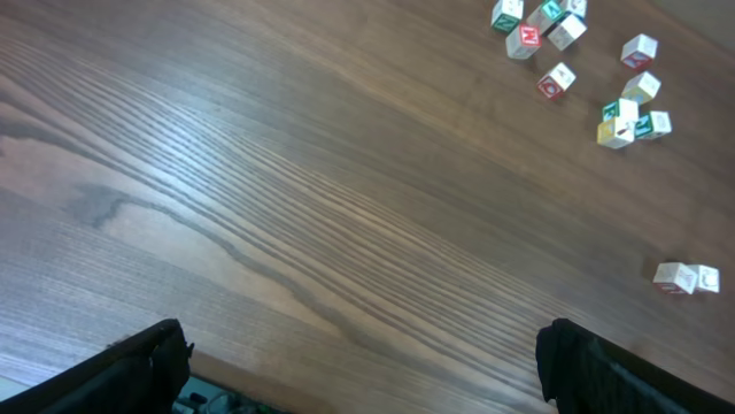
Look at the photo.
the spot at 624,332 camera distance ... 461 millimeters
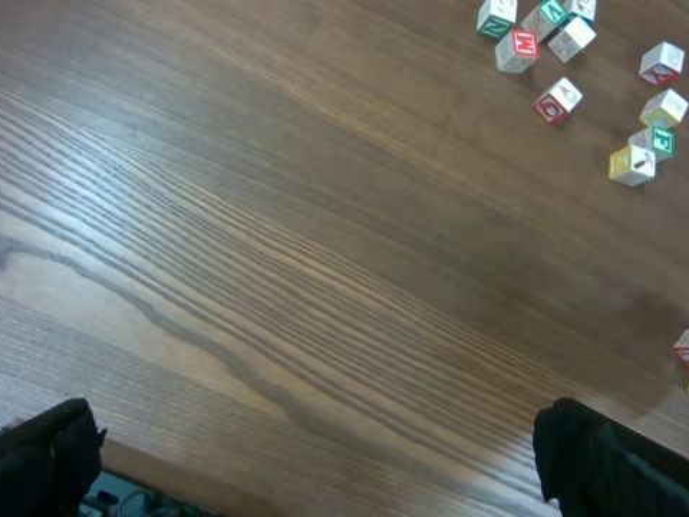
the spot at 625,279 camera distance ... 500 millimeters
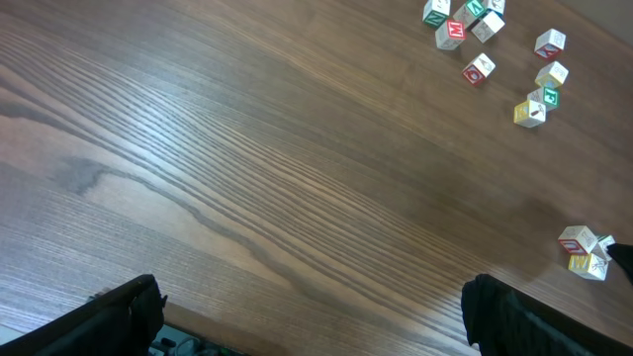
the spot at 265,298 camera distance ... 384 millimeters
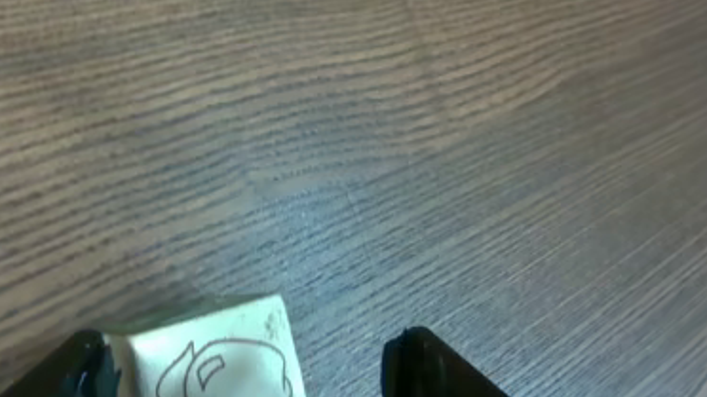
the spot at 348,375 camera distance ... 155 millimeters
